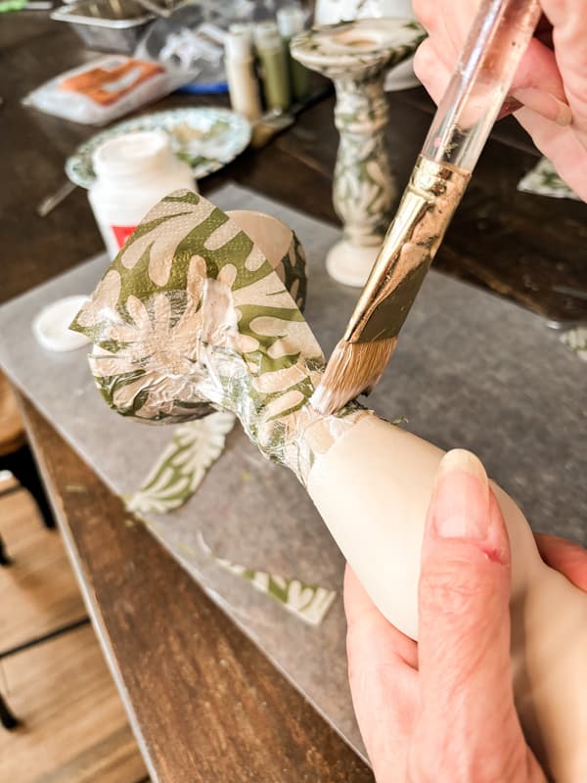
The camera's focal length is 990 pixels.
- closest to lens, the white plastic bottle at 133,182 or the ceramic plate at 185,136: the white plastic bottle
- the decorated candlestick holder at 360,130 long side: 18.1 centimeters
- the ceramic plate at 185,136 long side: 16.9 centimeters
